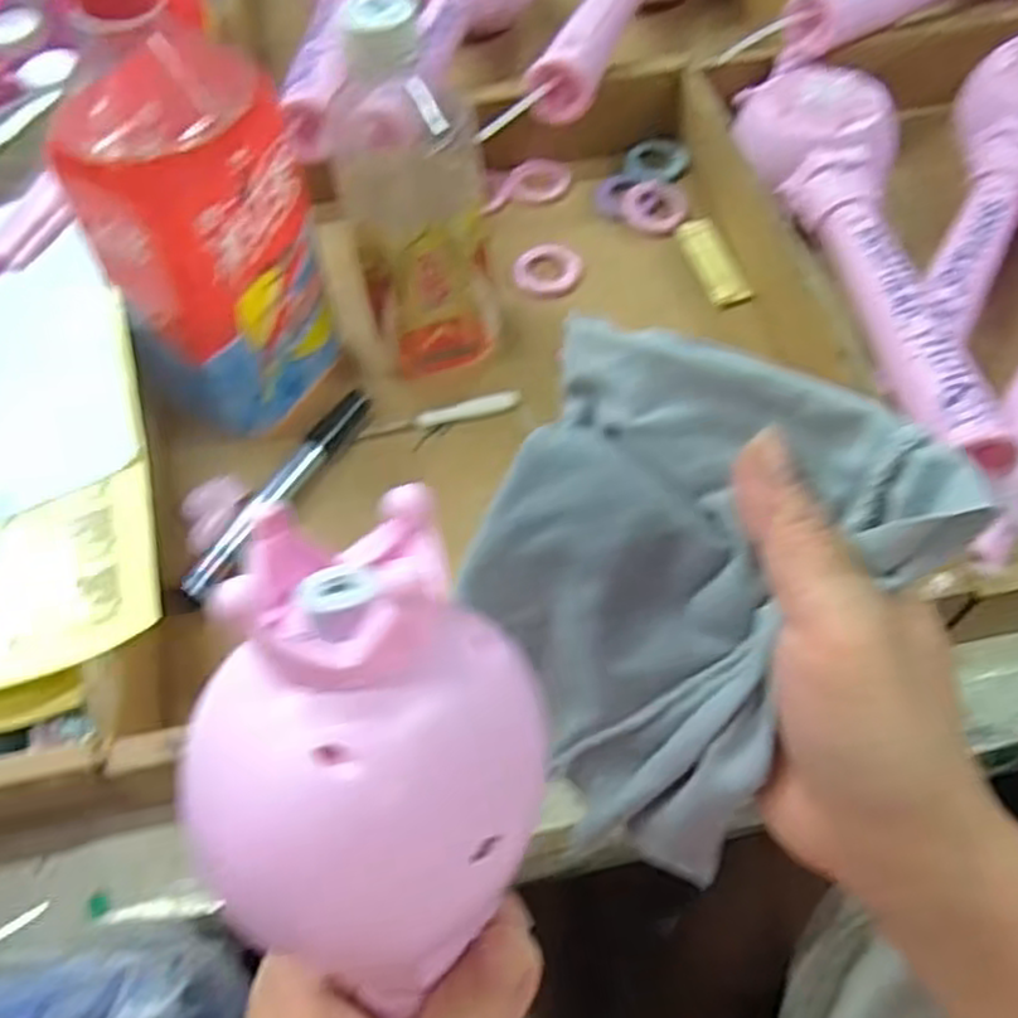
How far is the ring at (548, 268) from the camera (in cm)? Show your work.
Edge pixels: (512, 271), (584, 271)
Actual size ≈ 4.2 cm
Size in pixels = 584 - 512 = 72 px
Focal length ≈ 910 px
Distance from the camera = focal length * actual size / size in pixels = 910 * 4.2 / 72 = 53.1 cm
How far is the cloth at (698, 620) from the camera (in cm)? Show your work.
Edge pixels: (784, 369), (583, 846)
Actual size ≈ 15.7 cm
Size in pixels = sqrt((784 - 583)^2 + (846 - 369)^2) = 518 px
Distance from the camera = focal length * actual size / size in pixels = 910 * 15.7 / 518 = 27.6 cm
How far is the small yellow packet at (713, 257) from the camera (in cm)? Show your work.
Edge pixels: (688, 220), (736, 305)
Actual size ≈ 5.7 cm
Size in pixels = sqrt((736 - 688)^2 + (305 - 220)^2) = 98 px
Distance from the camera = focal length * actual size / size in pixels = 910 * 5.7 / 98 = 52.9 cm
